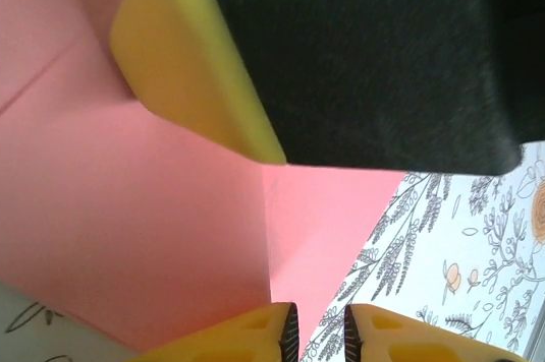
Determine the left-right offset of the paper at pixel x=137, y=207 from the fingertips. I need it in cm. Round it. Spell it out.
left: four centimetres
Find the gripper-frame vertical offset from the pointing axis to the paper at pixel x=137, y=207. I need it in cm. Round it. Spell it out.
up: three centimetres
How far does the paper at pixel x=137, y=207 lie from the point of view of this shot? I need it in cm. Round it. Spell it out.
eight centimetres
